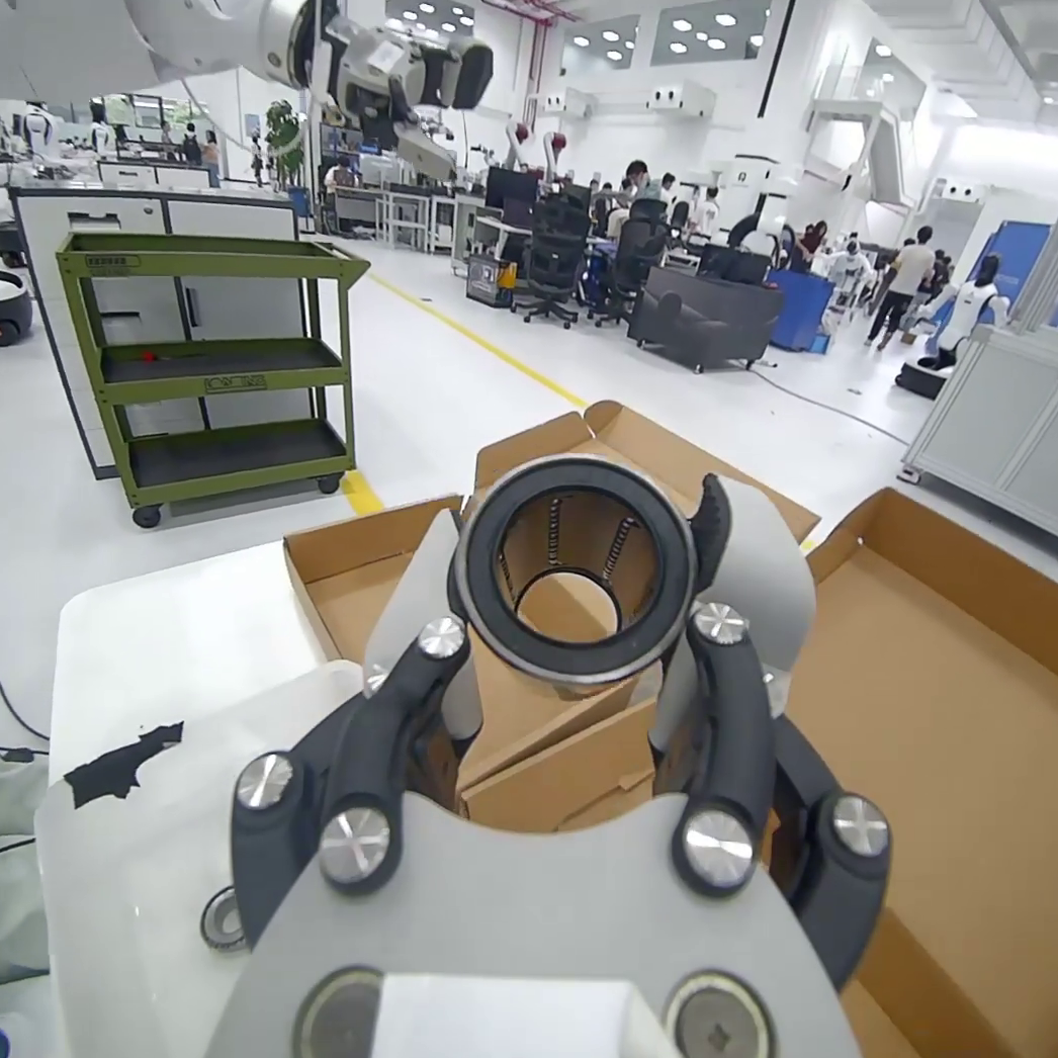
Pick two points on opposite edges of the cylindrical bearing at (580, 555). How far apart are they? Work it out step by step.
True size ≈ 4.8 cm
Edge pixels: (540, 677), (612, 461)
Size in the image = sqrt((612 - 540)^2 + (677 - 461)^2) = 228 px
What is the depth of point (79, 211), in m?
1.111
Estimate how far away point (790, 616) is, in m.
0.091
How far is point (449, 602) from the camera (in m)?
0.098
